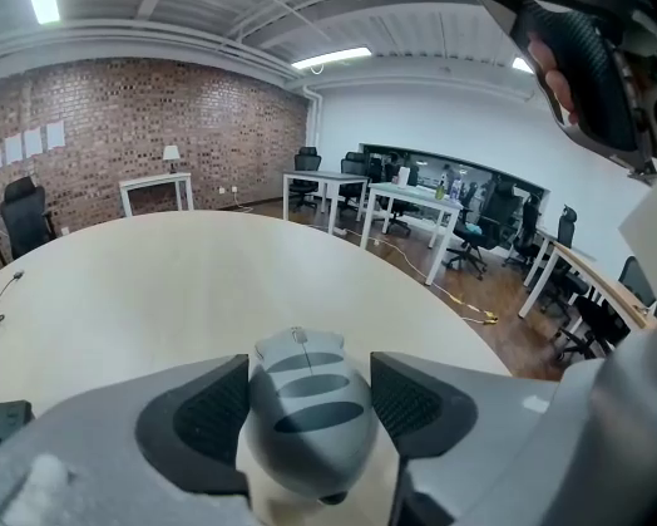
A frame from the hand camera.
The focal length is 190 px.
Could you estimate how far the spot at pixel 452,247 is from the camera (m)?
Approximately 2.59 metres.
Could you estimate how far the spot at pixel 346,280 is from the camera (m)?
Approximately 0.25 metres.
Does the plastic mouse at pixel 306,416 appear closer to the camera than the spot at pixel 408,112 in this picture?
Yes.
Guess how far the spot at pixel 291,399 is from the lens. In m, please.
Approximately 0.06 metres.
